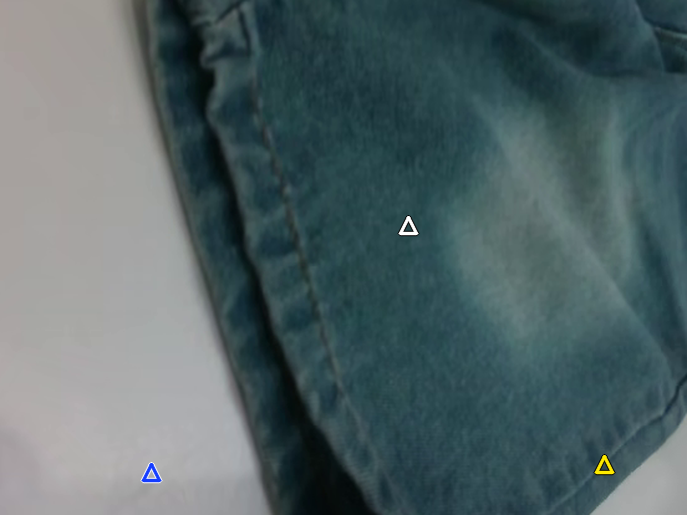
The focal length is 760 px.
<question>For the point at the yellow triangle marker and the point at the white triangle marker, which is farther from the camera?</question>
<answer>The point at the yellow triangle marker.</answer>
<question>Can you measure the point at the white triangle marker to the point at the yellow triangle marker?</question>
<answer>13.6 cm.</answer>
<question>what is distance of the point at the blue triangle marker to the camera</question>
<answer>13.8 cm.</answer>
